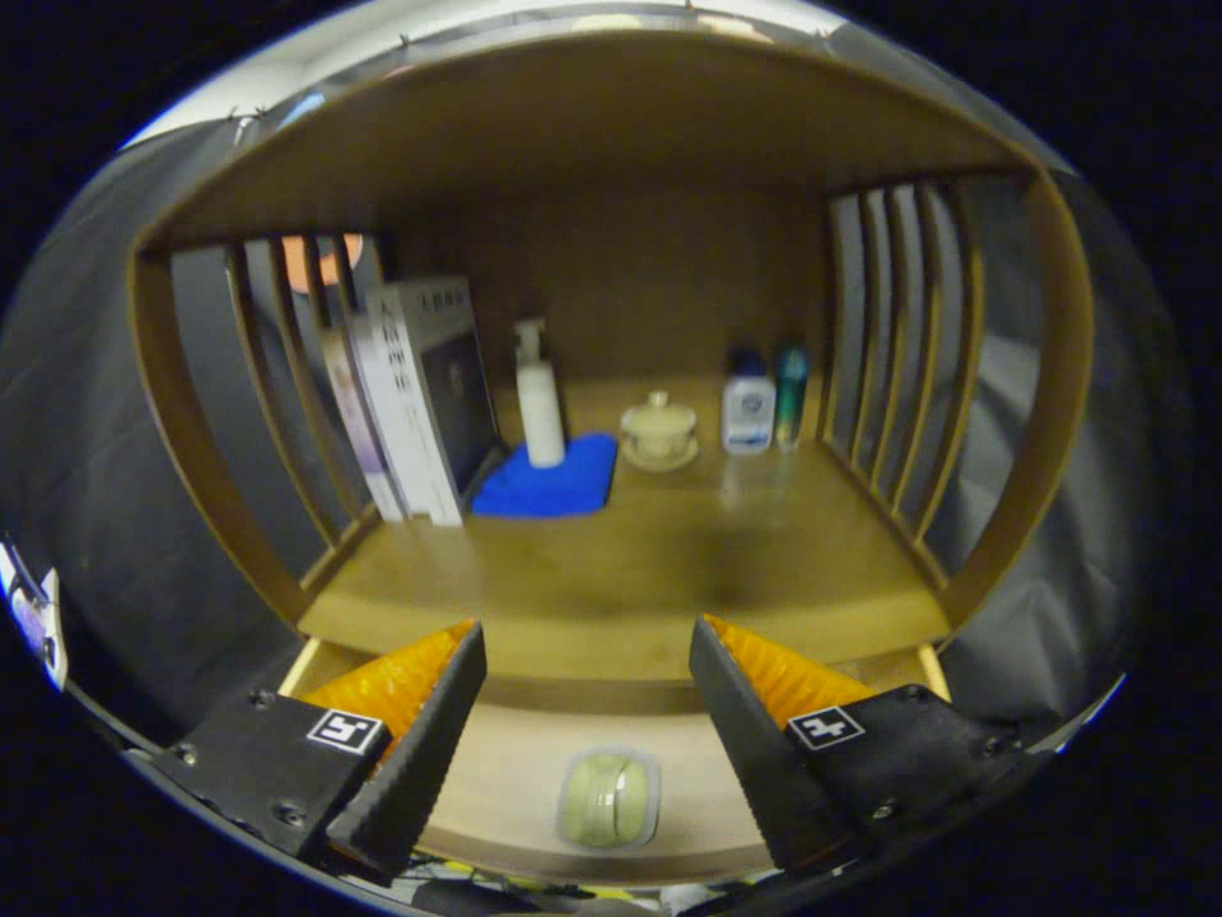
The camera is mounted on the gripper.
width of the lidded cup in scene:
86 mm
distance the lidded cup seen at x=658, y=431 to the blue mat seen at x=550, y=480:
133 mm
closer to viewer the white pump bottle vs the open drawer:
The open drawer
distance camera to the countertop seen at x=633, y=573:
330 mm
